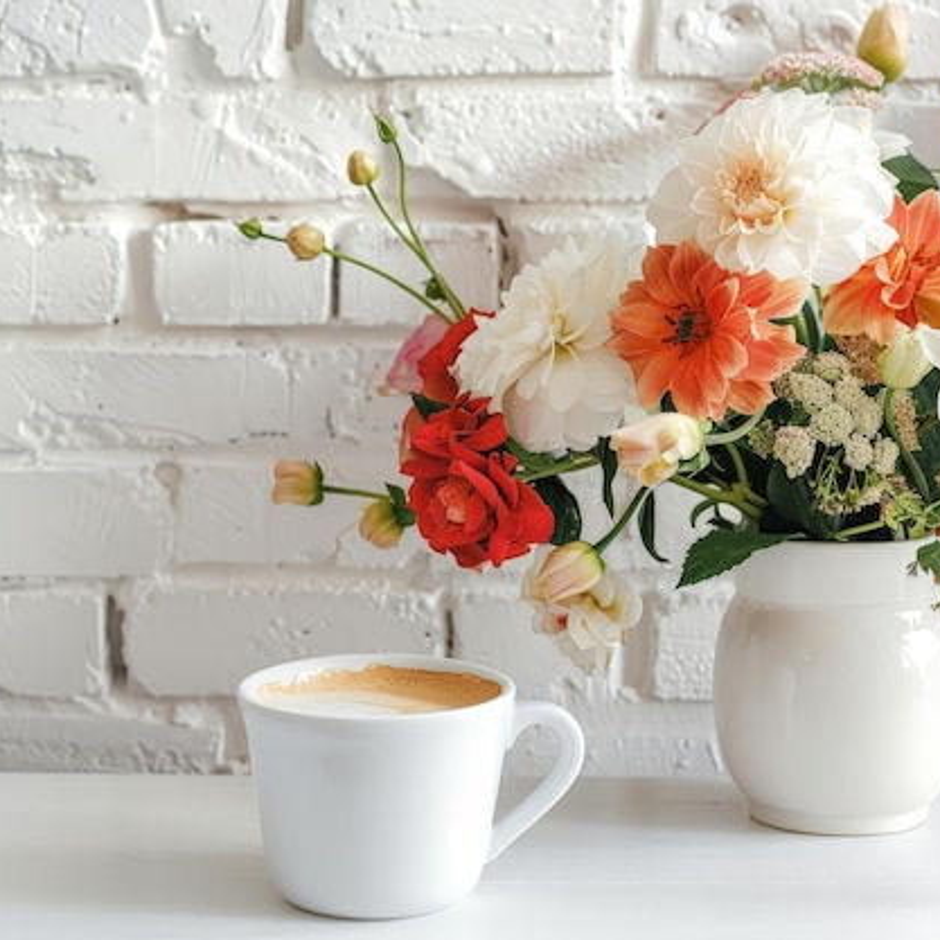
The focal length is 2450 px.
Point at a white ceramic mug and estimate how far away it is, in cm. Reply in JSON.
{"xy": [391, 790], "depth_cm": 86.0}
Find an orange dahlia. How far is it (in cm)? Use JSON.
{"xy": [706, 332], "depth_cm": 86.4}
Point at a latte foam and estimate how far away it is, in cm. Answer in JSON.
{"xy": [377, 690], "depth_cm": 91.9}
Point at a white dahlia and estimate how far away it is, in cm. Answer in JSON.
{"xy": [778, 190], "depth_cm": 85.4}
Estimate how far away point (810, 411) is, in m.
0.890
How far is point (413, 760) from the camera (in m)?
0.860
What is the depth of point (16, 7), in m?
1.077
